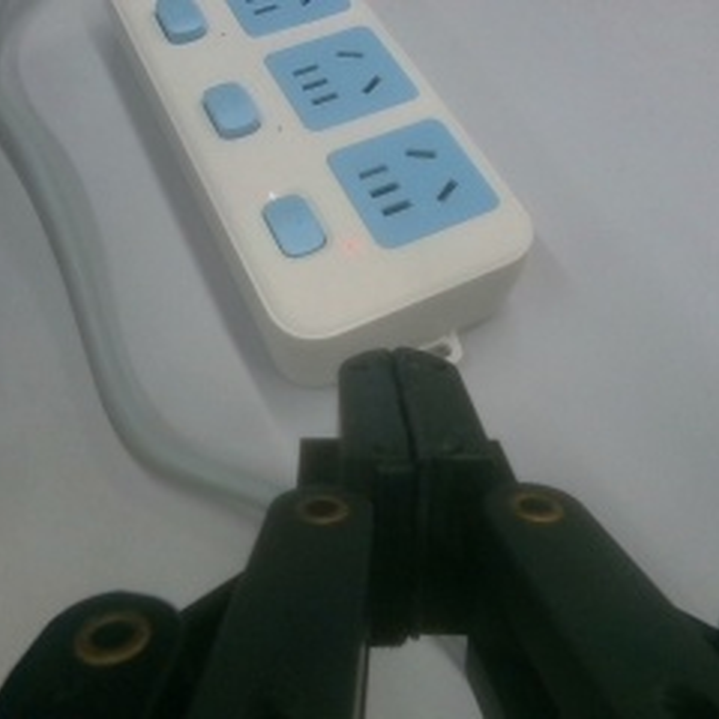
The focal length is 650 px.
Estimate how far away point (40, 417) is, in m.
0.169
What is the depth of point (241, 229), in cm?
16.1
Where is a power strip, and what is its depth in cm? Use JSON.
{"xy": [369, 217], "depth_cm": 16.2}
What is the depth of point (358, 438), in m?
0.082
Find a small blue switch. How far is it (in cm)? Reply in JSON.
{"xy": [289, 217], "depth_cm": 16.2}
